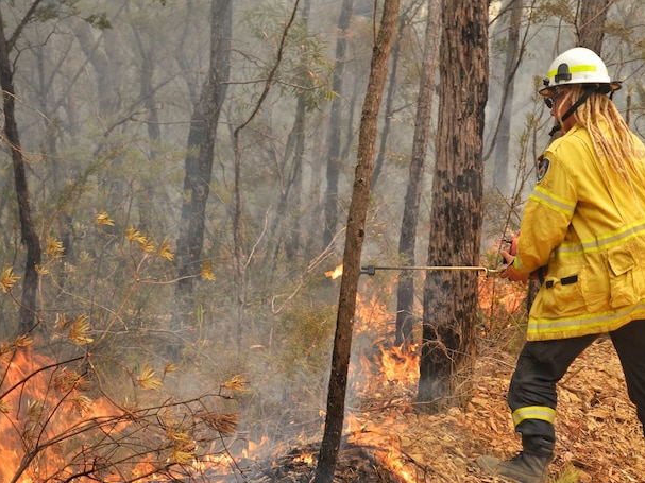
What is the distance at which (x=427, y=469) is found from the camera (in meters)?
3.83

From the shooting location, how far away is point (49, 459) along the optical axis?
641cm

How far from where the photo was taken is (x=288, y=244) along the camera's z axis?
15713 millimetres

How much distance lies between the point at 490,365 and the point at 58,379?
3.56 metres

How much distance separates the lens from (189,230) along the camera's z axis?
46.8 ft

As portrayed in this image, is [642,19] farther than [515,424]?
Yes

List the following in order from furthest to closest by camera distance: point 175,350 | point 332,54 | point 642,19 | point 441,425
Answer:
point 332,54 → point 642,19 → point 175,350 → point 441,425

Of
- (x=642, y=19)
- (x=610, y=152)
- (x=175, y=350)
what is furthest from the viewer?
(x=642, y=19)

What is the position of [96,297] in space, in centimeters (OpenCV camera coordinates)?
(-364, 91, 1138)

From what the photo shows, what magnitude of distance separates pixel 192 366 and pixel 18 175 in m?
3.11

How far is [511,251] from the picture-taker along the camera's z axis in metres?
4.06

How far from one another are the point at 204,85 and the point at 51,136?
12.9 feet

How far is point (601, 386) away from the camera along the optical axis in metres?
5.58

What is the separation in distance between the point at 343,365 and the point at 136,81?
2228cm

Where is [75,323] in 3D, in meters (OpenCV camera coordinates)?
(-1.12, 0.37, 3.22)

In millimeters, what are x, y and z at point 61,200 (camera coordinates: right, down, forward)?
(-3893, -621, 10564)

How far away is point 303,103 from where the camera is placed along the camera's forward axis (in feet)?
47.8

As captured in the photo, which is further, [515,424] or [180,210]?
[180,210]

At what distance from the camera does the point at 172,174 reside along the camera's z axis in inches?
741

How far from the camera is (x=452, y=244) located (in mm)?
4921

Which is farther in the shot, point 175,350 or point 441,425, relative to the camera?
point 175,350

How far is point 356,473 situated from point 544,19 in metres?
9.07

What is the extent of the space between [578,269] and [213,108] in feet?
34.9
